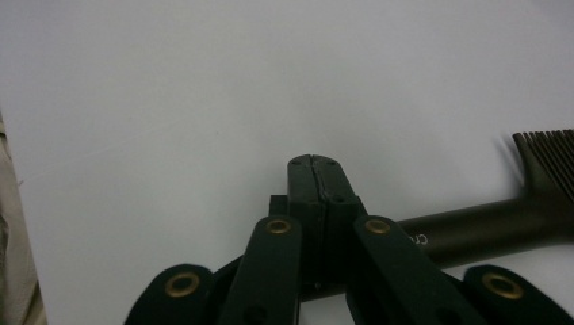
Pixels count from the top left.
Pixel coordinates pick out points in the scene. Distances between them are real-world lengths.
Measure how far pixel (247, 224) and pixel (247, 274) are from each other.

63 mm

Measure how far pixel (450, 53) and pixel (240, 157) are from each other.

117 mm

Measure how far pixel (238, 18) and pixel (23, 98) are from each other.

107 mm

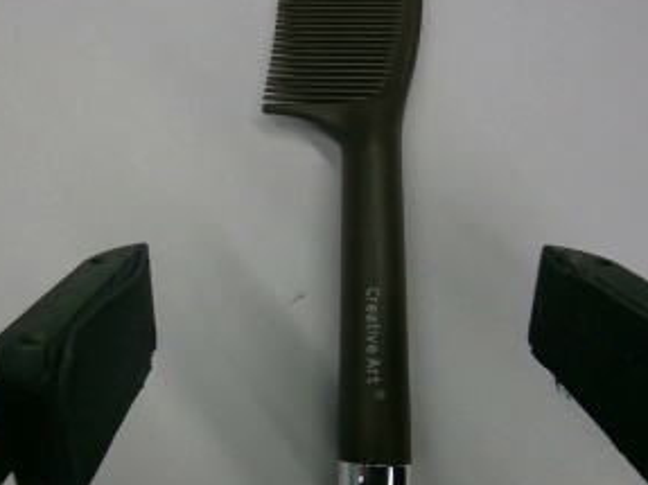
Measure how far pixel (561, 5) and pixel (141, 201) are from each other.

170 mm

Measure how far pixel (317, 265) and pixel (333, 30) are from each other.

84 mm

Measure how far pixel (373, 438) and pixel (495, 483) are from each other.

48 mm

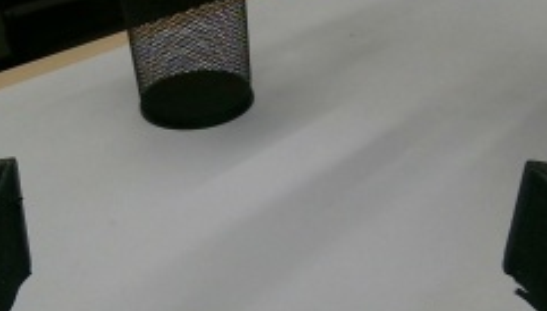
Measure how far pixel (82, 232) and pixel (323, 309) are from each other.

128 mm

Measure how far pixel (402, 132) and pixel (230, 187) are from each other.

120 mm

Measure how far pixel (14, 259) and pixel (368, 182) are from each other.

220 mm

